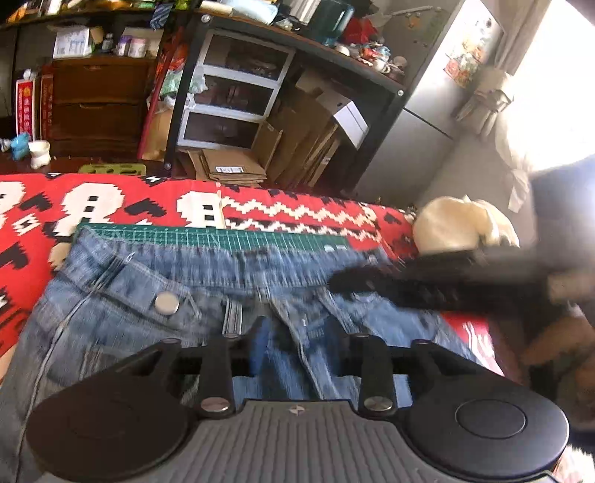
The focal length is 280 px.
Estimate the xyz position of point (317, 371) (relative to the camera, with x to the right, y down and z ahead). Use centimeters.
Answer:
(1.4, 7.8, 18.0)

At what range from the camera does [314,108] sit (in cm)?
121.1

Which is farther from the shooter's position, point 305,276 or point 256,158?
point 256,158

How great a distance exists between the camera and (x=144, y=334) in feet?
0.509

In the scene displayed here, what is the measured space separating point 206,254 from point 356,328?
143mm

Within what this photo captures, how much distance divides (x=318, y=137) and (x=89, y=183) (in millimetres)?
1155

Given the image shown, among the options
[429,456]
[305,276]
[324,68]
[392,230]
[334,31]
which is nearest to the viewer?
[429,456]

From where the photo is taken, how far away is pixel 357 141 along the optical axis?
130.2 cm

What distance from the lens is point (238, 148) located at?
1.439m

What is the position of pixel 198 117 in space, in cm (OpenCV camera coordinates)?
(-52.1, -74.0, 124.4)

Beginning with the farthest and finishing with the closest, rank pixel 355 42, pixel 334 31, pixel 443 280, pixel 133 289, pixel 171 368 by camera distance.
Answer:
1. pixel 355 42
2. pixel 334 31
3. pixel 133 289
4. pixel 443 280
5. pixel 171 368

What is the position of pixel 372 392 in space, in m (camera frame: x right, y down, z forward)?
(0.020, 0.036, 0.066)

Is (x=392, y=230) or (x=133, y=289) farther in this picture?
(x=392, y=230)

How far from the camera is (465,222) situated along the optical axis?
365 mm

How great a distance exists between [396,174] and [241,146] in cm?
90.8

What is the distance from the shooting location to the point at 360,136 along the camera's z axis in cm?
128.4

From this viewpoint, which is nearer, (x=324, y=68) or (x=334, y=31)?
(x=334, y=31)

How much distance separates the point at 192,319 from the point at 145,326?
0.034 m

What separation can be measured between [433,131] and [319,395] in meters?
1.561

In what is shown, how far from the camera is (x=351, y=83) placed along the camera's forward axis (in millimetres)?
1188

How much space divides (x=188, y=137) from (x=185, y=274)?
1.402m

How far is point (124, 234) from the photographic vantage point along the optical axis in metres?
0.213

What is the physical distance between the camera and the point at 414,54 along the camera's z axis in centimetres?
102.6
